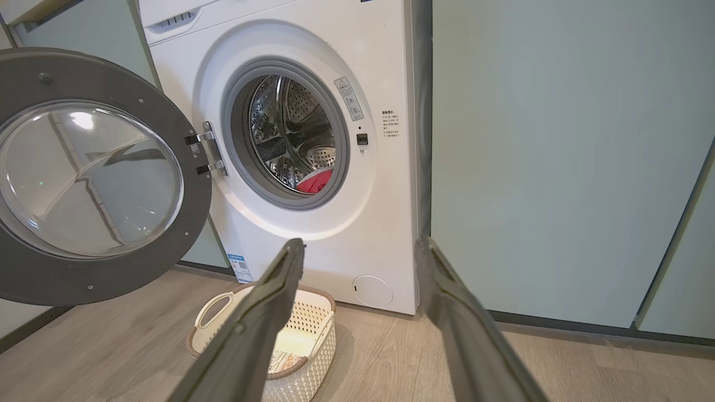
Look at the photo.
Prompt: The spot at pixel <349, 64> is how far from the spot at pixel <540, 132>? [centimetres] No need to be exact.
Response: 35 centimetres.

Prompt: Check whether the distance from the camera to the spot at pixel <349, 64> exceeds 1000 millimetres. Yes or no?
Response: No.

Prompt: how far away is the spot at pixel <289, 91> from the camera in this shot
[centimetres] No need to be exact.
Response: 94 centimetres.

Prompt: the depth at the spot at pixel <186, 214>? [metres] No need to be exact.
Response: 0.65 metres.

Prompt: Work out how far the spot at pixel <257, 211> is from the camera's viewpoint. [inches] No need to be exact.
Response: 30 inches.

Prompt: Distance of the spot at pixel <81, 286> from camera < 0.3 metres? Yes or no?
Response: No.

